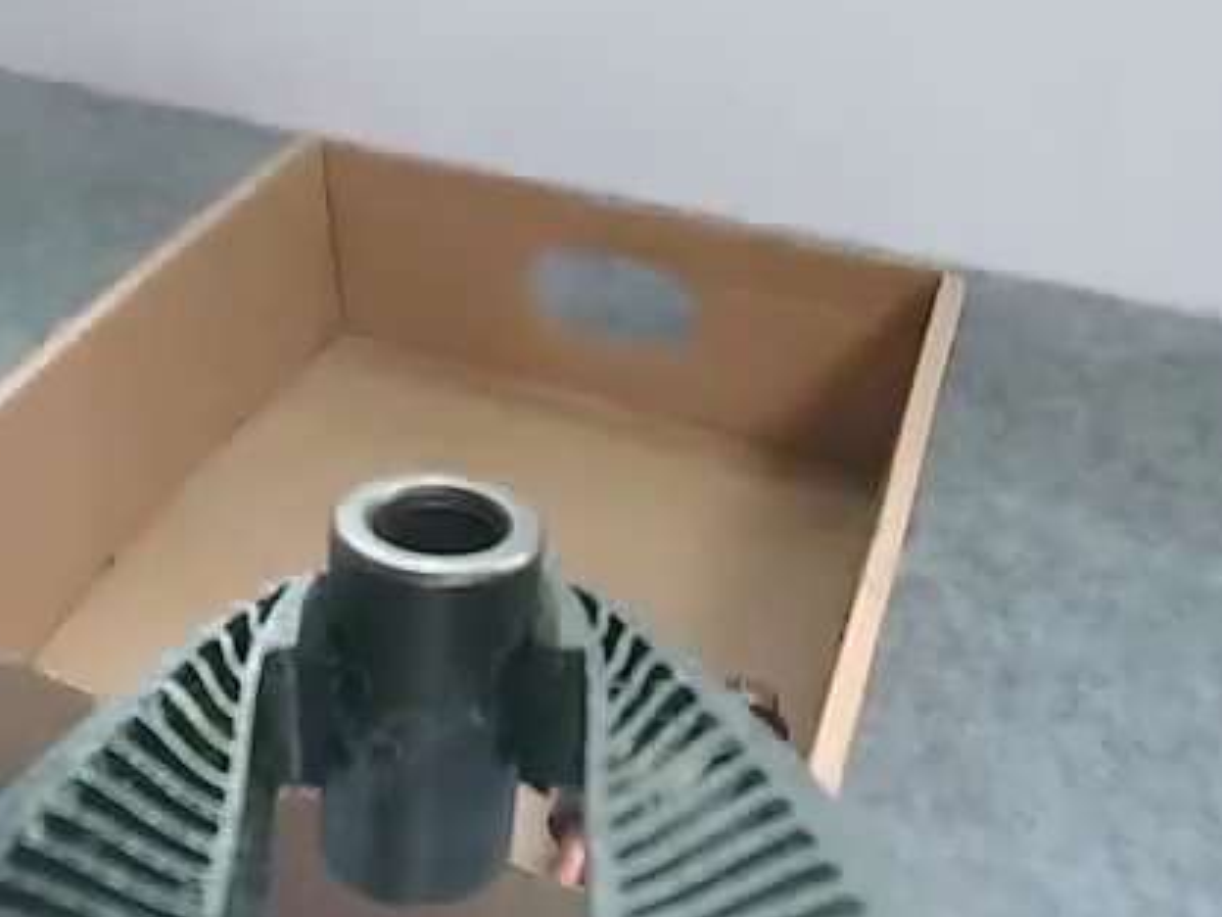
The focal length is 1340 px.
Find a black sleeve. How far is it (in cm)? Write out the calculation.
Pixel: (424, 674)
Endpoints: (440, 477), (440, 903)
Span in the image = 903 - 477 = 426 px
True span: about 3.8 cm
Distance from the camera = focal length * true span / span in the image = 1340 * 3.8 / 426 = 12.0 cm
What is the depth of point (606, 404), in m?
0.396
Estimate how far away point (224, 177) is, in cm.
51.3
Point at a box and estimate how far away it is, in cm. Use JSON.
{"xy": [151, 395], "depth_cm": 33.6}
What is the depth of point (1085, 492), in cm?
37.5
